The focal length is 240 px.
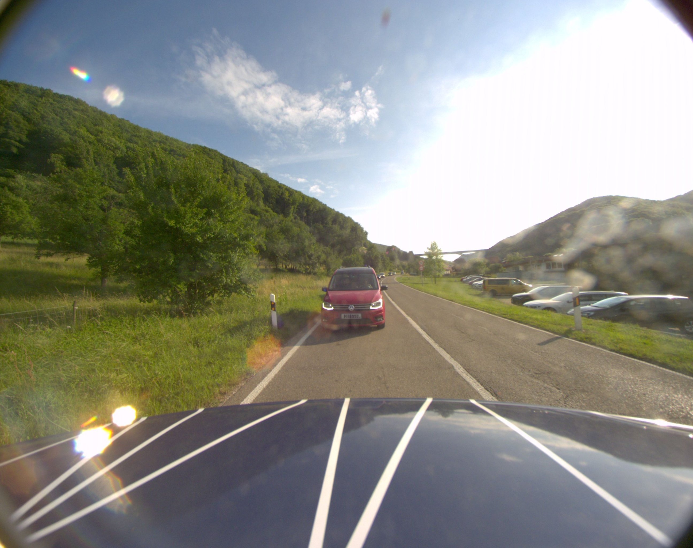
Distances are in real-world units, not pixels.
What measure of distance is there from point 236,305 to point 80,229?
1155 cm

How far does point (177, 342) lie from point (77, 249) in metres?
15.8

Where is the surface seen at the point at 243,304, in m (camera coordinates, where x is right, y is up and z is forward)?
(-5.51, -1.48, 12.84)

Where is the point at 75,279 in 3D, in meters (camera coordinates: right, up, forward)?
(-18.53, -0.21, 16.54)

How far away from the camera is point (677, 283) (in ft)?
66.9

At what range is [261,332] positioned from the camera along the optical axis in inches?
237

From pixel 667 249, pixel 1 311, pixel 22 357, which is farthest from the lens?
pixel 667 249

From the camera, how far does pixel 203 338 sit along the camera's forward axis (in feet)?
18.5

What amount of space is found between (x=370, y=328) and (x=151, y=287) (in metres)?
8.17

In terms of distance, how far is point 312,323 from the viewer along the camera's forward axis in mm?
8377

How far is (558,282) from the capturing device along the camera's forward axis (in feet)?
138

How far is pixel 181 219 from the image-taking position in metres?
8.19

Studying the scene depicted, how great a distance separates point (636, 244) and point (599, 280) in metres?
4.40

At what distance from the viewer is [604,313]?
33.8 ft

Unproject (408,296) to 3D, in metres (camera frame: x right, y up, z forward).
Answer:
(4.33, -1.39, 17.26)

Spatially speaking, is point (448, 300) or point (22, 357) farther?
point (448, 300)

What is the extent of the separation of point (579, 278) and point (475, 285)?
39.6 ft

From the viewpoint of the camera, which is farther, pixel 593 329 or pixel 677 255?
pixel 677 255

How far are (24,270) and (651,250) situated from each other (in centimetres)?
5014

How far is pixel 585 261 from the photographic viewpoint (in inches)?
1298

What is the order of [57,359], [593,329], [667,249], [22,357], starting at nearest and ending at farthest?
[57,359] < [22,357] < [593,329] < [667,249]

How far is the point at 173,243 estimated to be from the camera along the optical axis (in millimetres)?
9464

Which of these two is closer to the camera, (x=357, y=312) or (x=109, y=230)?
(x=357, y=312)
